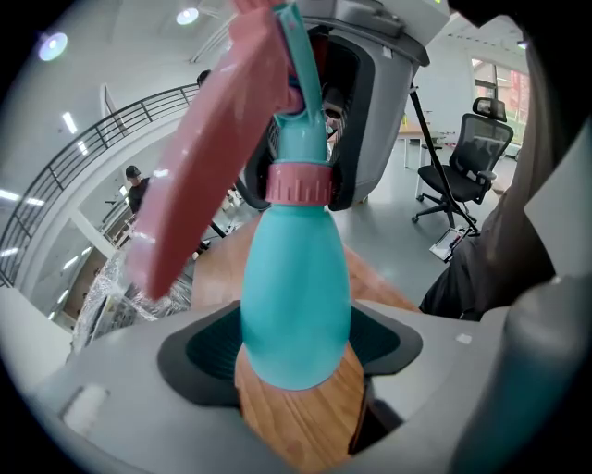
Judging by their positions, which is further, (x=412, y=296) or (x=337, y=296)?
(x=412, y=296)

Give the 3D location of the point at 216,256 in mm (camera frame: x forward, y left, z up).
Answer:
(589, 362, -109)

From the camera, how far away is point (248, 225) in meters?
0.670

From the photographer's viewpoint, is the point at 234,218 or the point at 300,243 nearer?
the point at 300,243

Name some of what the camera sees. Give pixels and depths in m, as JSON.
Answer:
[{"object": "teal bottle", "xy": [296, 306], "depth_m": 0.056}, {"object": "pink collar", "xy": [298, 184], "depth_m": 0.050}]

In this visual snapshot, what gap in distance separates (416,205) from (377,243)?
0.668 meters

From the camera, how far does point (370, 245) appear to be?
3.673ft

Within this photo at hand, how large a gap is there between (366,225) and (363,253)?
1.063ft

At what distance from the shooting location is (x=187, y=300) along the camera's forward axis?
1.861 feet

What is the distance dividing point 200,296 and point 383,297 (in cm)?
59.8

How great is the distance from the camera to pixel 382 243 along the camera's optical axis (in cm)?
108.6

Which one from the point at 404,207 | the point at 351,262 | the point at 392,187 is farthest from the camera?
the point at 392,187

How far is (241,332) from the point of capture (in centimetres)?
6.9

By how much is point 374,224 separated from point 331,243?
1400mm

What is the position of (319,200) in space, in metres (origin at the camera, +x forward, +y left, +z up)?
(0.053, -0.009, 0.013)

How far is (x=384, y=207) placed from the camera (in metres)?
1.326

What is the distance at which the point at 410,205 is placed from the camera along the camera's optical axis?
3.945ft

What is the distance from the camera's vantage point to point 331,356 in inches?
2.34
